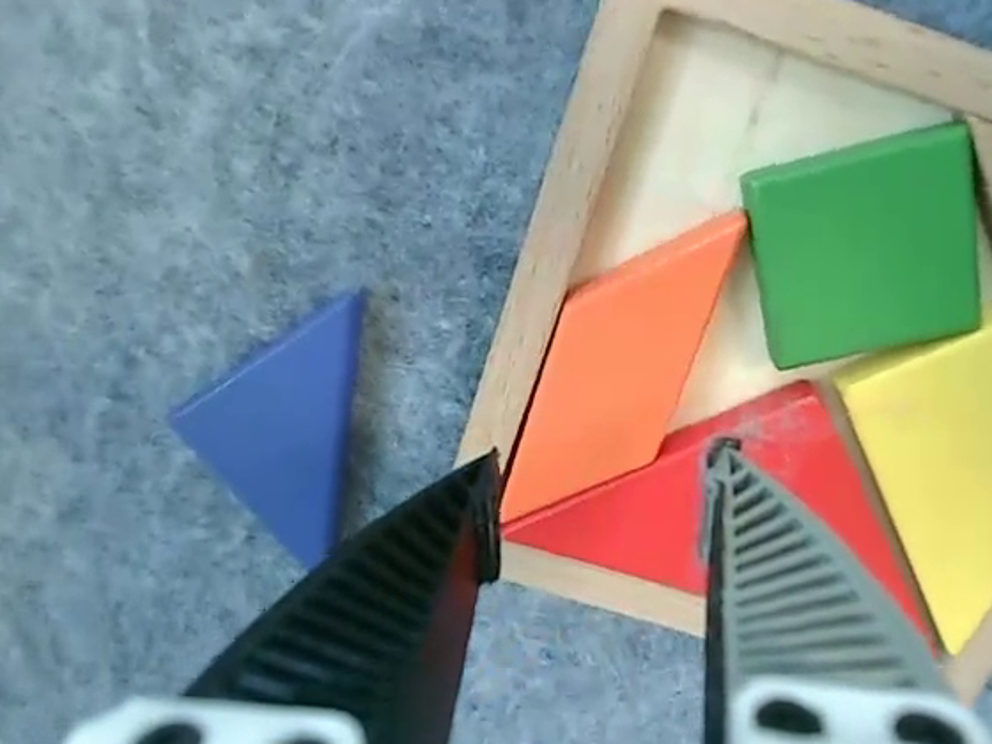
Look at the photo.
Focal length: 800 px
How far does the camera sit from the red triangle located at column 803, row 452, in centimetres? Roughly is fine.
15 cm
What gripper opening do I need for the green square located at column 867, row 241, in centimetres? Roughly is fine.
4 cm
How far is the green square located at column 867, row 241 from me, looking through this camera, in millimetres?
133 mm
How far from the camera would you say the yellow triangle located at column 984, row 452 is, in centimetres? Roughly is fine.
15 cm
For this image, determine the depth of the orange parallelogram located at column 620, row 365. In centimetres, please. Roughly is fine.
14 cm
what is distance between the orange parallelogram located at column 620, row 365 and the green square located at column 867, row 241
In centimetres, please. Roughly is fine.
5 cm
